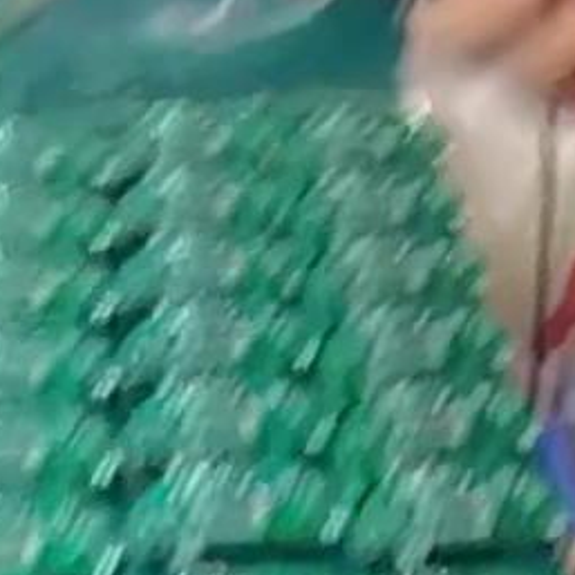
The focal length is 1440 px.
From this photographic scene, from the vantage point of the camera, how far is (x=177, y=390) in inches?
13.77

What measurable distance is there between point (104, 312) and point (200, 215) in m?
0.042

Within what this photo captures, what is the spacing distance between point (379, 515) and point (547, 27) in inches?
4.58

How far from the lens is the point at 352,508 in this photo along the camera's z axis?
33.1 centimetres

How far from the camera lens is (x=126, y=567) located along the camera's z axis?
31.9cm

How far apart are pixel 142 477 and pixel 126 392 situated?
23 millimetres

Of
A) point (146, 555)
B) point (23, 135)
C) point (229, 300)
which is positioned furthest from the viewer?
point (23, 135)

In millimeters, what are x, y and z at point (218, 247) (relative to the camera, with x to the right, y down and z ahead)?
(-18, -11, 381)

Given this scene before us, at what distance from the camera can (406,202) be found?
394 millimetres

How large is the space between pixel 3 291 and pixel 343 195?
9.4cm

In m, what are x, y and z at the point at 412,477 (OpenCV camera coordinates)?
(0.029, 0.044, 0.337)

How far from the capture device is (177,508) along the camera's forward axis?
0.330 meters

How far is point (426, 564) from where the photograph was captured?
1.057 feet

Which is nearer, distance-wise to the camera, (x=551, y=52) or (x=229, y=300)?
(x=551, y=52)

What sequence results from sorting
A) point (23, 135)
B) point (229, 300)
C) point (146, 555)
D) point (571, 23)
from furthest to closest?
point (23, 135) → point (229, 300) → point (146, 555) → point (571, 23)

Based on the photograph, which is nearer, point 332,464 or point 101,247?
point 332,464

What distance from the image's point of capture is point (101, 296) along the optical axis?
370 mm

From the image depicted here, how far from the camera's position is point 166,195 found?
0.393 metres

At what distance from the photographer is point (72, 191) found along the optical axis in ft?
1.287

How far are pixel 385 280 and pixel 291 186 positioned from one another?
0.135 ft

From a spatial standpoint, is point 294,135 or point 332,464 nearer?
point 332,464

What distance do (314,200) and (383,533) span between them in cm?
10.3

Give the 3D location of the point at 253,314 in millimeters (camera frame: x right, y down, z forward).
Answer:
(-8, 7, 366)
